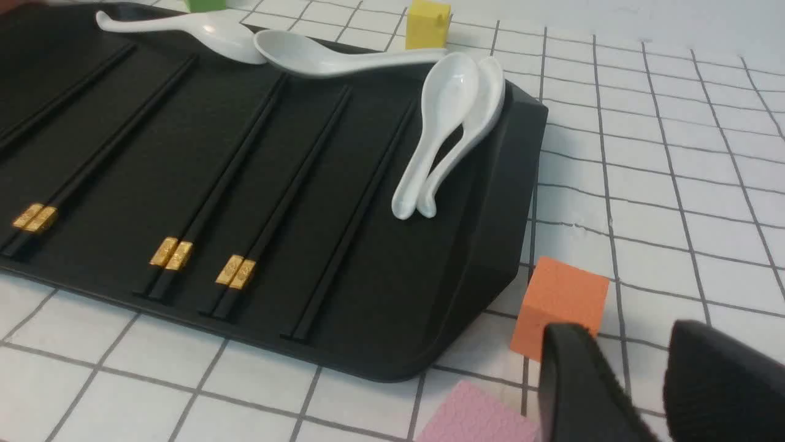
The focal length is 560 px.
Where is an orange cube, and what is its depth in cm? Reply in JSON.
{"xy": [554, 307], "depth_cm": 26.5}
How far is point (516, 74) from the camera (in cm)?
51.0
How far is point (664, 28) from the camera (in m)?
0.565
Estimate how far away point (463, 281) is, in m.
0.279
